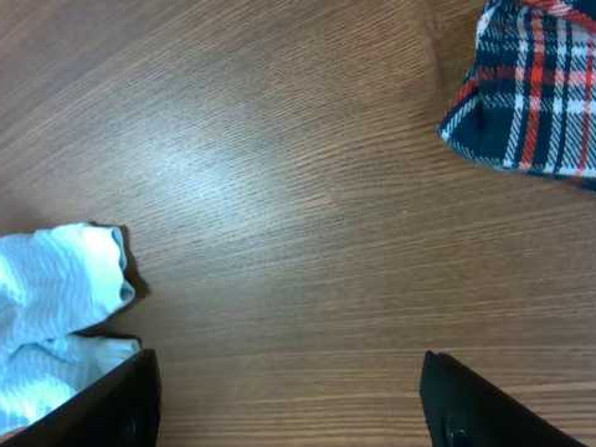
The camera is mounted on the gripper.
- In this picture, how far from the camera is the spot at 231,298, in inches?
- 11.2 in
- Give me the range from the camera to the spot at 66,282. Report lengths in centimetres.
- 34.1 cm
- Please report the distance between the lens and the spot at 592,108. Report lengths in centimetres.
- 15.8 cm
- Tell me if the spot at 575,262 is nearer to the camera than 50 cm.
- yes
